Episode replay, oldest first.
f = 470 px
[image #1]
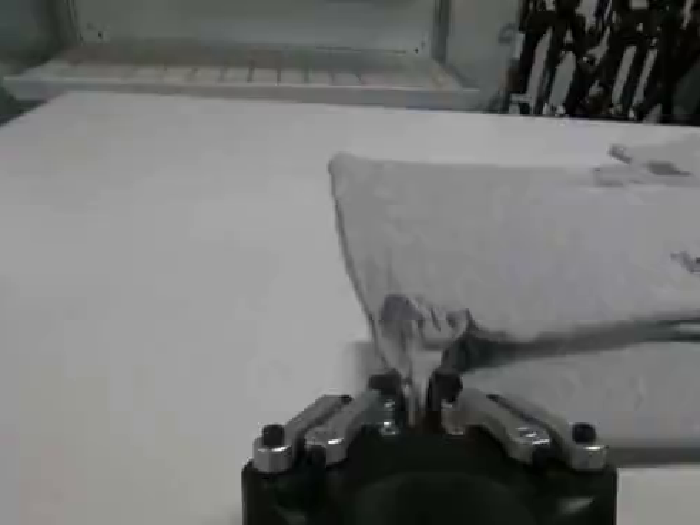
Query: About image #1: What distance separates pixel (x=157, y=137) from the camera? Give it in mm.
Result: 513 millimetres
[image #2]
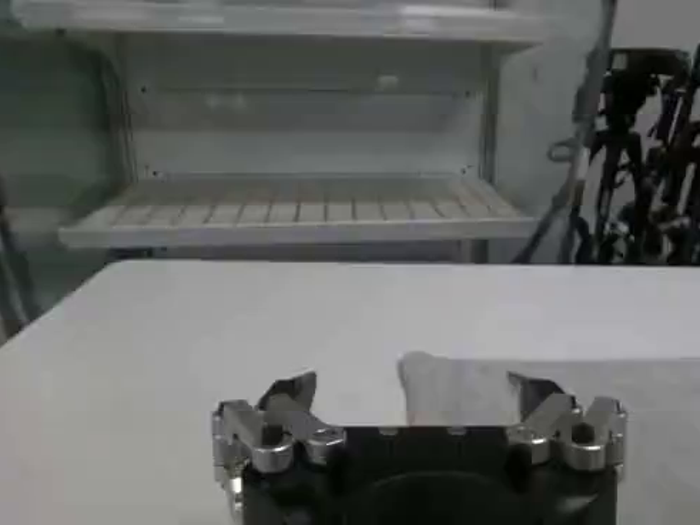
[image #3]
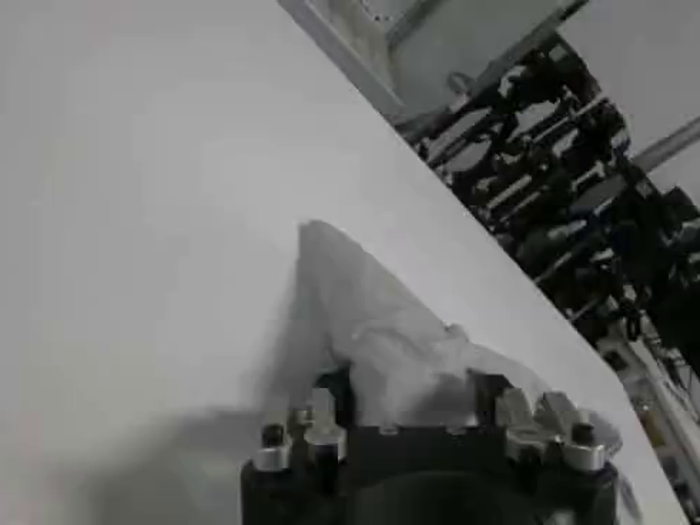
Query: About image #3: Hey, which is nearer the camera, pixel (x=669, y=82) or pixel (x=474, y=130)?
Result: pixel (x=474, y=130)
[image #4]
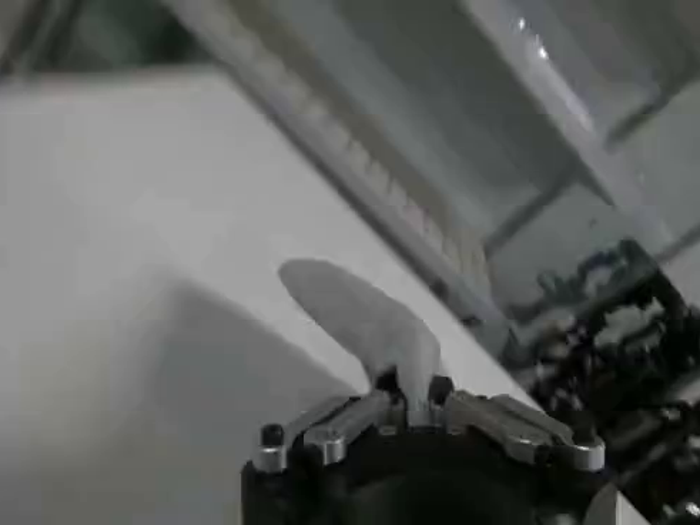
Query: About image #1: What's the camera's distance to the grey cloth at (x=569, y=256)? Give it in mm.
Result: 344 millimetres
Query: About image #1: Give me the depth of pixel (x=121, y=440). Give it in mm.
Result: 208 millimetres
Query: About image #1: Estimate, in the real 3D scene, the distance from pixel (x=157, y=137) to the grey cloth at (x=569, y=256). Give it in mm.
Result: 424 millimetres
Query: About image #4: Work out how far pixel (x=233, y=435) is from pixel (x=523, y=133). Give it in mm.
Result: 1157 millimetres
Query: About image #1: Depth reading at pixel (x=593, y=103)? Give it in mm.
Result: 1174 millimetres
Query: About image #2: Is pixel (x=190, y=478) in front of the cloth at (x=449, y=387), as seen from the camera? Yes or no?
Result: yes
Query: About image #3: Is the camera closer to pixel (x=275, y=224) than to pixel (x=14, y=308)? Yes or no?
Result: no
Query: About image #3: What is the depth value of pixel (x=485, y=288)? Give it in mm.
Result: 498 millimetres
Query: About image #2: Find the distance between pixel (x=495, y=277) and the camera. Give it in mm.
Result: 545 millimetres
